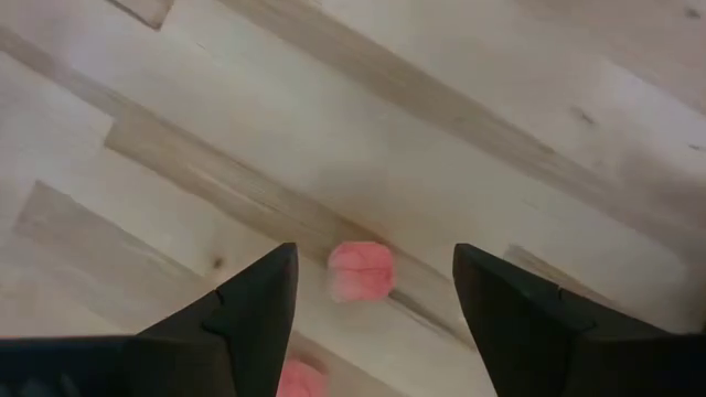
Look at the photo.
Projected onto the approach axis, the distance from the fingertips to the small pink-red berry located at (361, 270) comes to 34 mm.
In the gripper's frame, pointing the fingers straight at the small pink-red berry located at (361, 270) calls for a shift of 7 mm to the left and 26 mm down.
